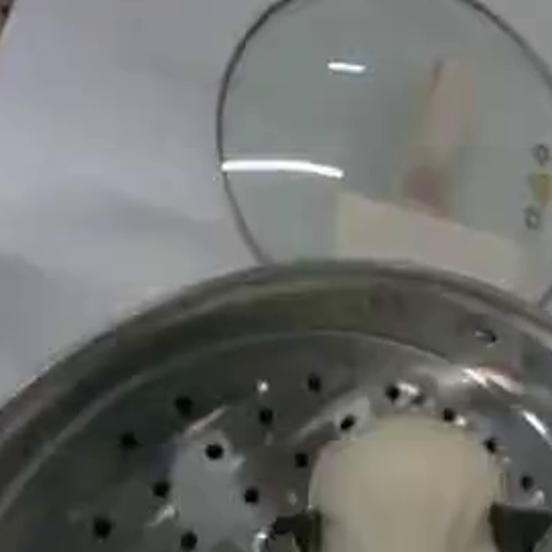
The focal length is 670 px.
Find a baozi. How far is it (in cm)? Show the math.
Pixel: (404, 504)
Endpoints: (311, 500), (496, 500)
Span in pixels = 496 - 311 = 185 px
Real span ≈ 5.8 cm
Depth = focal length * real span / span in pixels = 670 * 5.8 / 185 = 21.0 cm
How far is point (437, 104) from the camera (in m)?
0.418
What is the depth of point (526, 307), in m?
0.231
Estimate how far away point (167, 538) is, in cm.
25.1
